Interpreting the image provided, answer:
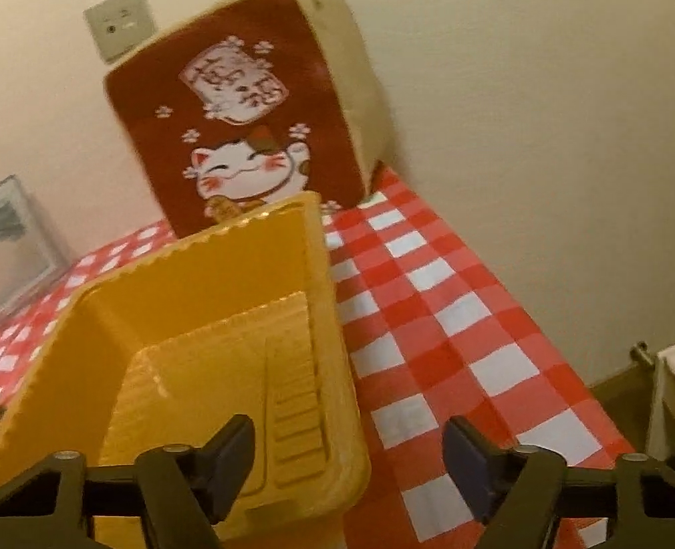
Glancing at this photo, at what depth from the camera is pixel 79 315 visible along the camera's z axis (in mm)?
339

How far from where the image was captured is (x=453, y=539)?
0.16 meters

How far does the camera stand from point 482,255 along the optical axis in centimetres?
80.1

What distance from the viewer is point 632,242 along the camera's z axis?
0.84 meters

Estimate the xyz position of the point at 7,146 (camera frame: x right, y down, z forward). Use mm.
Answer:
(-491, -198, 608)

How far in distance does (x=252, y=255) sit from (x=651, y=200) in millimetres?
803

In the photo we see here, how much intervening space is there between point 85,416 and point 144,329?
9.7 cm

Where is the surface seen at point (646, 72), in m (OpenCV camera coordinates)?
(0.531, -0.361, 0.695)

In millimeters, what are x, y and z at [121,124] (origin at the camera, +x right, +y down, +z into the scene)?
(-226, -160, 473)

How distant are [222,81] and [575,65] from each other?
0.56m

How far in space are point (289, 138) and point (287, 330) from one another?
202 millimetres

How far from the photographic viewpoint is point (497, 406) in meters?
0.21

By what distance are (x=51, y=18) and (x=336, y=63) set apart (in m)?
0.46

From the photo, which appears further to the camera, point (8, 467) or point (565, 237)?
point (565, 237)

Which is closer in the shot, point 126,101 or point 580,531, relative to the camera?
point 580,531

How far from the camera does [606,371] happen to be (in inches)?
38.33

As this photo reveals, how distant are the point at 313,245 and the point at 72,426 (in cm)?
18.8

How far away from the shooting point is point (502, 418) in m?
0.20

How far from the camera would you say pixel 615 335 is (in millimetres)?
931

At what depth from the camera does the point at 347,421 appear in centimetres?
15.0

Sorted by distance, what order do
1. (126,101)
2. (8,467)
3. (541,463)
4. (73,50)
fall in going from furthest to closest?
(73,50), (126,101), (8,467), (541,463)

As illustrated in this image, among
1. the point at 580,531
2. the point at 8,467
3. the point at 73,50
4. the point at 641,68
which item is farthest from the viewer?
the point at 641,68

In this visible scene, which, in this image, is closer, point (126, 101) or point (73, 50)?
point (126, 101)
